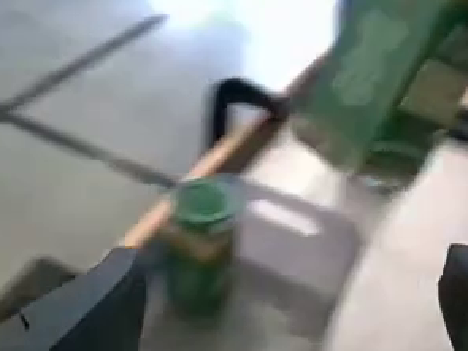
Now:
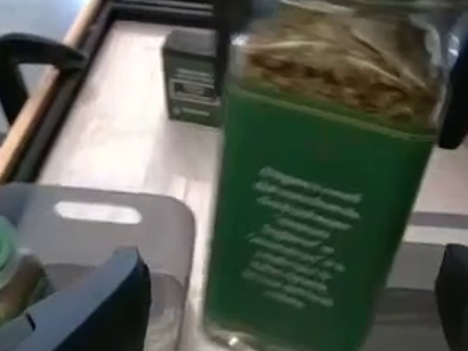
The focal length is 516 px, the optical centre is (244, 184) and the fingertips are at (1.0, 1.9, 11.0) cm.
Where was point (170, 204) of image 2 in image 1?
[348, 226]
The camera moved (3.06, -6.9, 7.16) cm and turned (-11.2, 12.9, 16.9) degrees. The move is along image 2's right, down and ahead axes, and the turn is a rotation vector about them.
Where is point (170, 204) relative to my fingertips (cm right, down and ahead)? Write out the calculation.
Same point in image 1: (348, 226)
Lens distortion: small
With the camera's turn undone = (348, 226) rotated by (11.2, -12.9, -16.9) degrees = (225, 111)
Parallax in y = 111 − 204 = -93 px
Pixels from centre = 111 − 184 = -73 px
Depth = (focal length × move down − pixels from centre × move ahead) ÷ parallax = (516 × (-6.9) − (-73) × 7.16) ÷ (-93) = (-3560.4 − (-522.68)) ÷ (-93) = -3037.72 ÷ (-93) = 32.7 cm
Right of the camera = (x − centre x) × depth ÷ focal length = (170 − 244) × 32.7 ÷ 516 = -4.7 cm
Down from the camera = (y − centre y) × depth ÷ focal length = (204 − 184) × 32.7 ÷ 516 = 1.3 cm
Offset = (right, down, depth) − fingertips = (-4.7, 1.3, 32.7) − (1.0, 1.9, 11.0) = (-5.7, -0.6, 21.7) cm
Would the fingertips close on that exact spot? no
